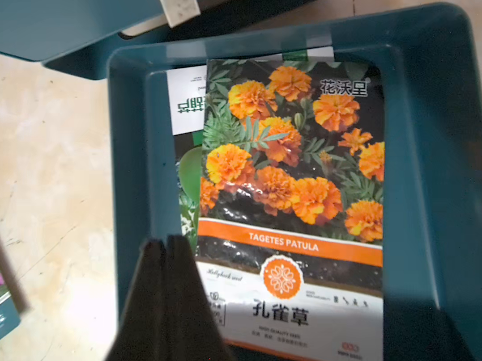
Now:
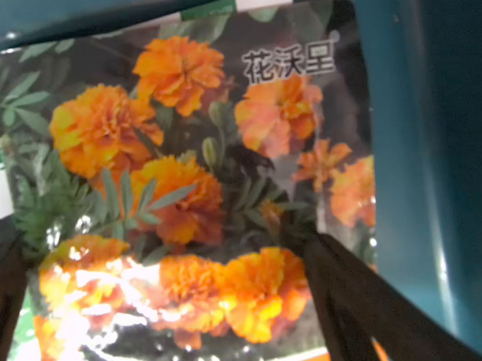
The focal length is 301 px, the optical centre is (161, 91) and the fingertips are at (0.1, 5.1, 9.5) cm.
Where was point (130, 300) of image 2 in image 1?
[246, 183]
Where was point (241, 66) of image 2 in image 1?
[319, 85]
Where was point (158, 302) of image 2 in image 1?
[259, 187]
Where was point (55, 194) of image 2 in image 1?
[223, 123]
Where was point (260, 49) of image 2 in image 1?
[330, 79]
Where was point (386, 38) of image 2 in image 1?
[394, 86]
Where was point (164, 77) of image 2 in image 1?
[282, 83]
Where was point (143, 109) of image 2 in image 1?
[270, 94]
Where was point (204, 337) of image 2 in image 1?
[279, 212]
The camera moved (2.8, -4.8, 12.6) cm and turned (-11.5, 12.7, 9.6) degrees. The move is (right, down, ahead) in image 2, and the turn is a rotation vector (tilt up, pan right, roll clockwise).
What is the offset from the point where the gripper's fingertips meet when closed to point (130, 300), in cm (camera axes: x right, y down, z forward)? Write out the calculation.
Same point in image 1: (246, 183)
Lens distortion: small
Corrected for the turn = (246, 183) rotated by (11.5, -12.7, -9.6) degrees = (184, 109)
Parallax in y = 109 − 300 = -191 px
Pixels from centre = 109 − 91 = 18 px
Depth = (focal length × move down − pixels from centre × move ahead) ÷ parallax = (301 × (-4.8) − 18 × 12.6) ÷ (-191) = (-1444.8 − 226.8) ÷ (-191) = -1671.6 ÷ (-191) = 8.8 cm
Right of the camera ≈ -0.9 cm
Down from the camera ≈ 5.7 cm
Offset = (right, down, depth) − fingertips = (-0.9, 5.7, 8.8) − (0.1, 5.1, 9.5) = (-1.0, 0.6, -0.7) cm
If I closed now, would that point be between the fingertips? yes
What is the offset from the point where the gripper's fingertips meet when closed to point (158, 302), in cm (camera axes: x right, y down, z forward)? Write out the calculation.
Same point in image 1: (259, 187)
Lens distortion: small
Corrected for the turn = (259, 187) rotated by (11.5, -12.7, -9.6) degrees = (195, 110)
Parallax in y = 110 − 302 = -192 px
Pixels from centre = 110 − 91 = 19 px
Depth = (focal length × move down − pixels from centre × move ahead) ÷ parallax = (301 × (-4.8) − 19 × 12.6) ÷ (-192) = (-1444.8 − 239.4) ÷ (-192) = -1684.2 ÷ (-192) = 8.8 cm
Right of the camera ≈ -0.1 cm
Down from the camera ≈ 5.7 cm
Offset = (right, down, depth) − fingertips = (-0.1, 5.7, 8.8) − (0.1, 5.1, 9.5) = (-0.2, 0.6, -0.7) cm
If I closed now, would that point be between the fingertips? yes
